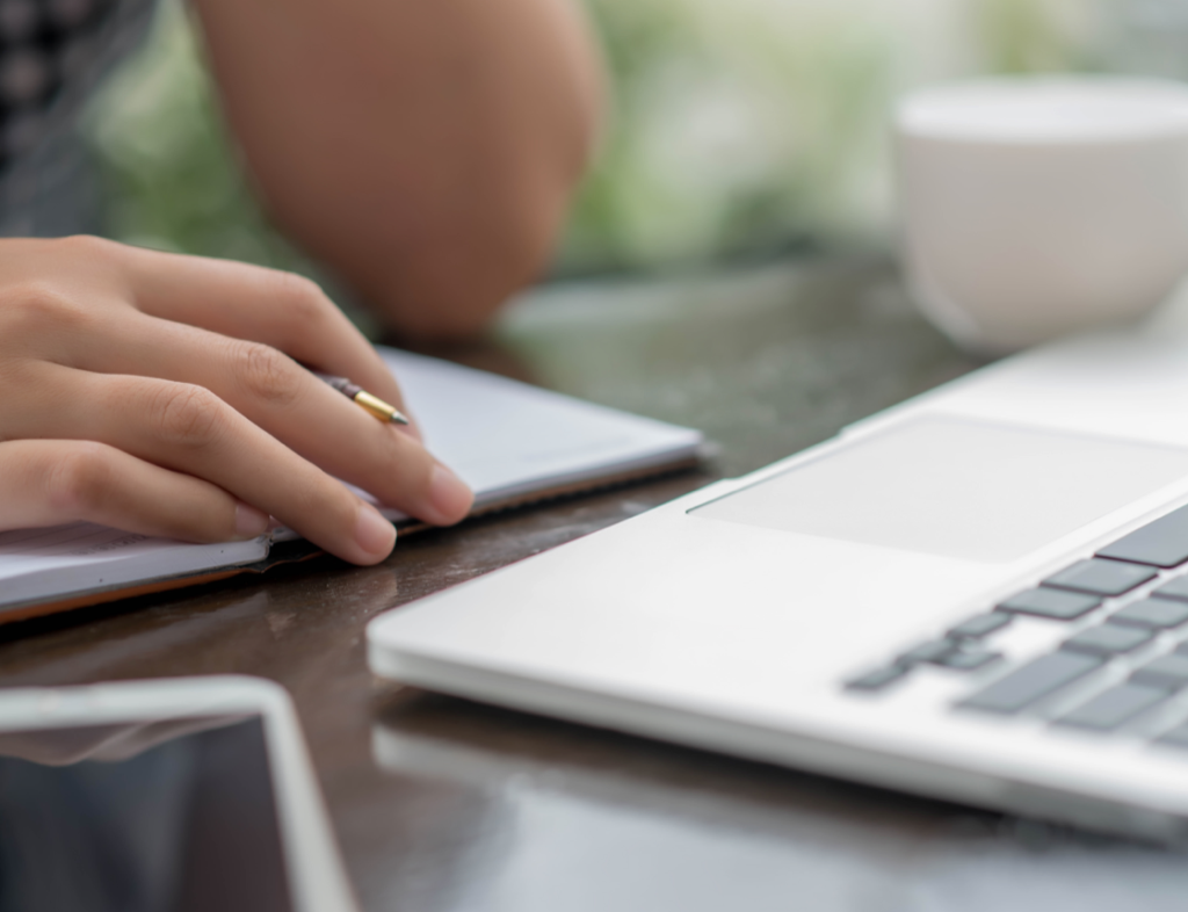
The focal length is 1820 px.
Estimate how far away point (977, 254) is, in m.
0.613
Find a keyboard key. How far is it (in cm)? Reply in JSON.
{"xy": [1033, 681], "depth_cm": 33.7}
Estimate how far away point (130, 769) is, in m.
0.341
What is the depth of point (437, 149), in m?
0.701
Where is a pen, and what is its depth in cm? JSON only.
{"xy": [363, 399], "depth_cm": 47.6}
